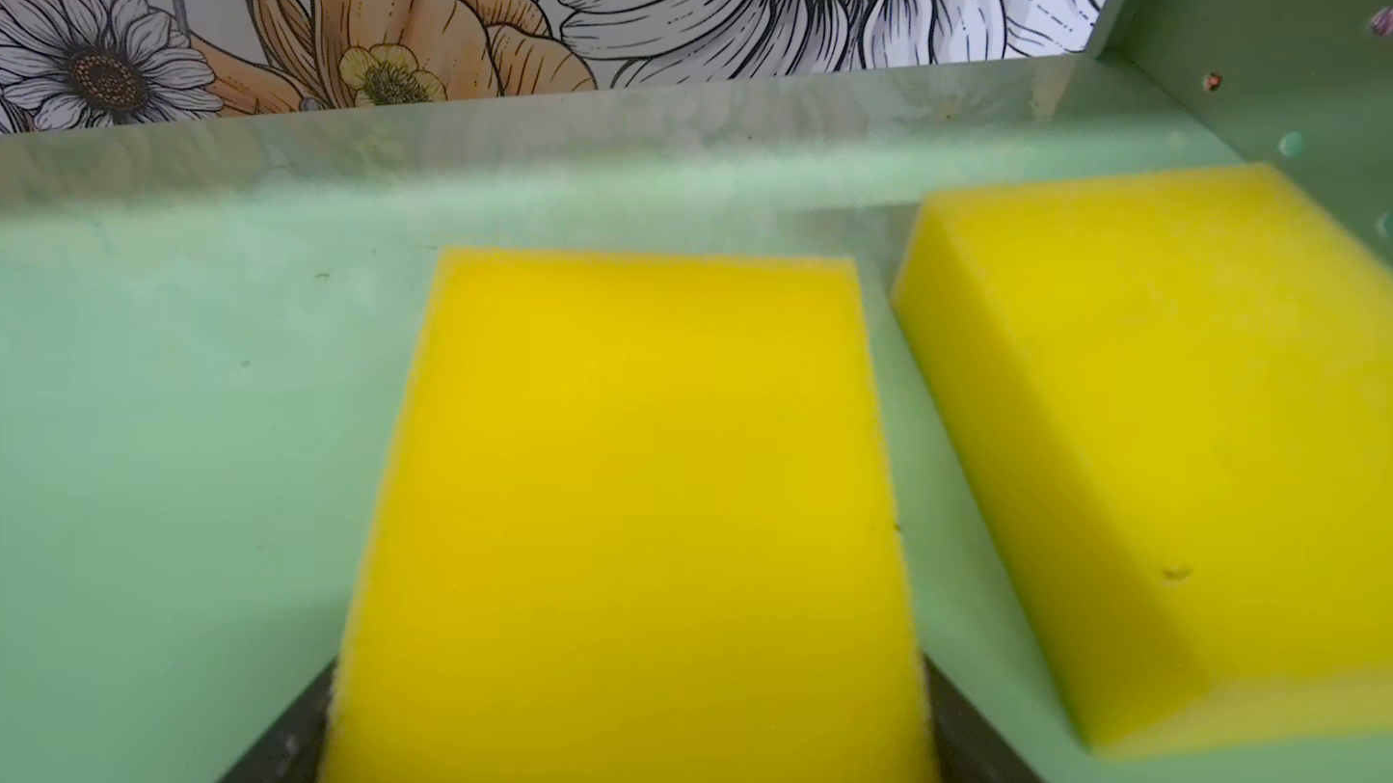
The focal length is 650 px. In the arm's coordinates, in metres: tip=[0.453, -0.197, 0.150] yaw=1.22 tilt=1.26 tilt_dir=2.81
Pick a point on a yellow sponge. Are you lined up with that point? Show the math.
Yellow sponge: pixel (1273, 484)
Where the gripper would land, going straight down: (626, 698)
Gap right in the image ≈ 0.087 m
Gap up in the image ≈ 0.013 m
Image right, in the arm's axes = (cos(yaw), sin(yaw)) = (cos(1.22), sin(1.22)) = (0.344, 0.939)
Image up, in the arm's axes = (-sin(yaw), cos(yaw)) = (-0.939, 0.344)
Move = gap right * image right + gap up * image up = 0.087 * (0.344, 0.939) + 0.013 * (-0.939, 0.344) = (0.018, 0.086) m
Target = tip + move = (0.453, -0.197) + (0.018, 0.086) = (0.471, -0.111) m
Distance to move = sqrt(0.018^2 + 0.086^2) = 0.088 m
Lined up (within 0.02 m)? 0.088 >= 0.02, so no
